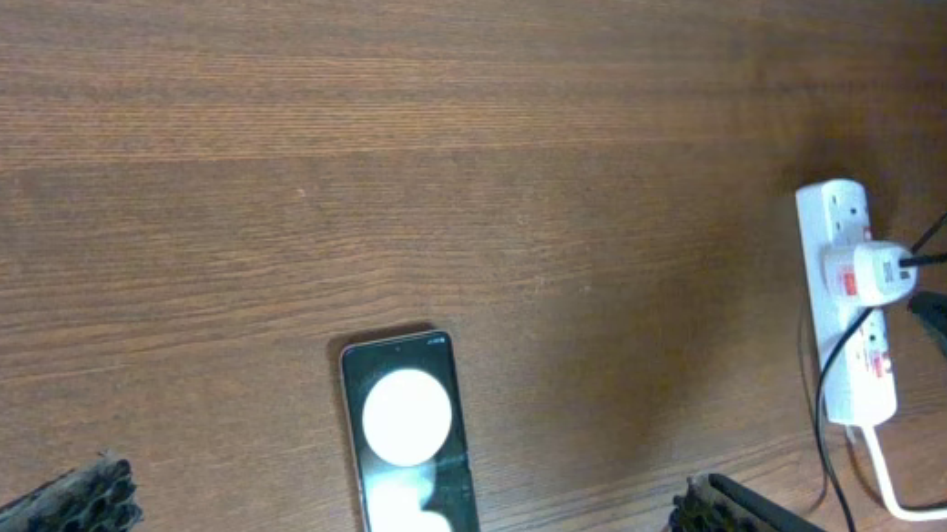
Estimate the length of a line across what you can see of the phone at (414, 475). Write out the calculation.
True size ~ 6.9 cm
Edge pixels: (359, 484), (469, 467)
Apparent size = sqrt((469 - 359)**2 + (484 - 467)**2) = 111 px
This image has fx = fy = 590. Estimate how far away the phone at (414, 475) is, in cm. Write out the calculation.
Depth = focal length * true size / apparent size = 590 * 6.9 / 111 = 36.7 cm
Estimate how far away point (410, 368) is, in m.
0.355
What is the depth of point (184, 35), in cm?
32.7
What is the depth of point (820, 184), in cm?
49.4
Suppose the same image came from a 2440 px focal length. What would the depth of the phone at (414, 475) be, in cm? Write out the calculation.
Depth = focal length * true size / apparent size = 2440 * 6.9 / 111 = 151.7 cm
